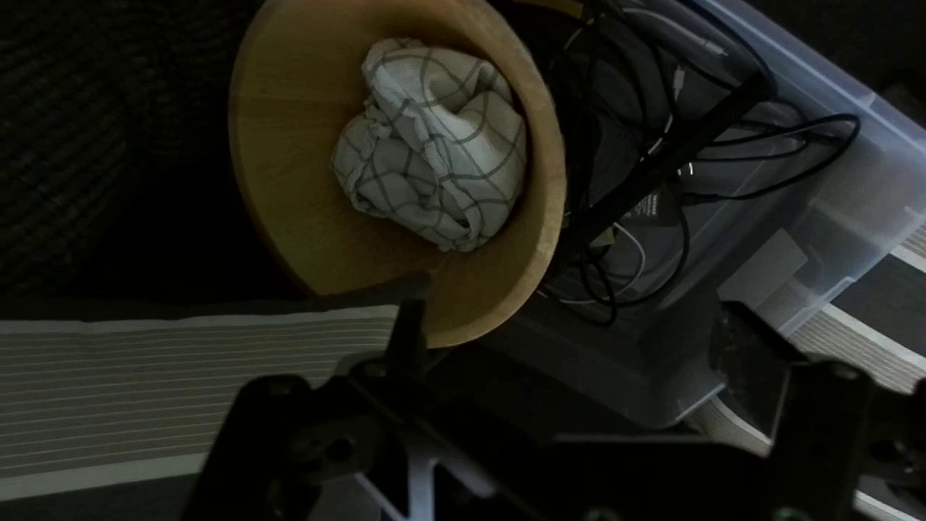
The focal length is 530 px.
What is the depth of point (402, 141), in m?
0.492
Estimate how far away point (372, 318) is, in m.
0.390
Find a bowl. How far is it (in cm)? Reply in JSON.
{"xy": [289, 159], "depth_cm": 50.5}
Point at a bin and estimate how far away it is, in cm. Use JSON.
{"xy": [861, 181], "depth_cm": 51.4}
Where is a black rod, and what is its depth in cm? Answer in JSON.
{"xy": [665, 166], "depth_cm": 49.9}
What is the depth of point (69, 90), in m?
0.383
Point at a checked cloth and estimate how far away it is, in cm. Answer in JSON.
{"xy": [441, 145], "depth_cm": 45.2}
